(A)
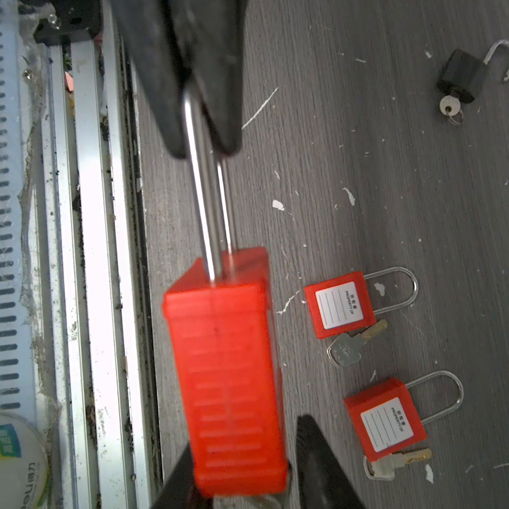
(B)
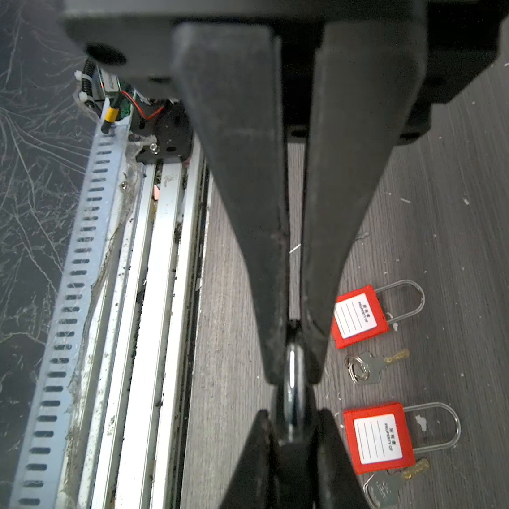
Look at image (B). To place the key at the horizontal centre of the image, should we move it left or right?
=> left
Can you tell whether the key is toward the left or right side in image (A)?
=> right
